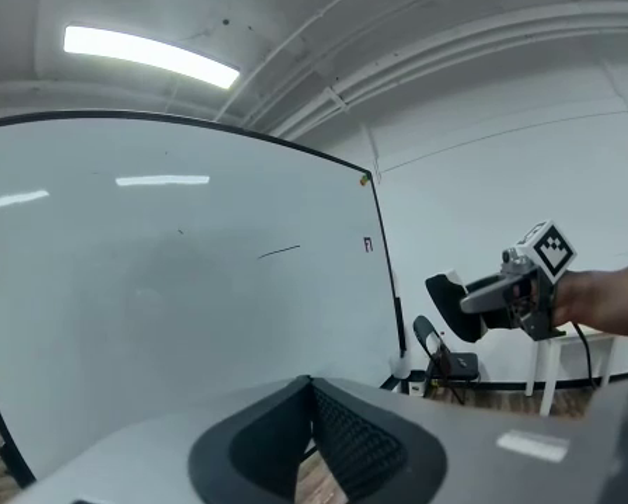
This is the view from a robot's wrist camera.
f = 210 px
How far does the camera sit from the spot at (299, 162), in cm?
64.2 cm.
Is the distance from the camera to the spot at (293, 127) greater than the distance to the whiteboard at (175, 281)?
Yes.
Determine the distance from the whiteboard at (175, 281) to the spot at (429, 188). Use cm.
204.6 cm.
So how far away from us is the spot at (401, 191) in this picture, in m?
1.959 m.
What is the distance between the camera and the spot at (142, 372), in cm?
26.7 cm.
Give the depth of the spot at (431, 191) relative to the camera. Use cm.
178.1 cm.
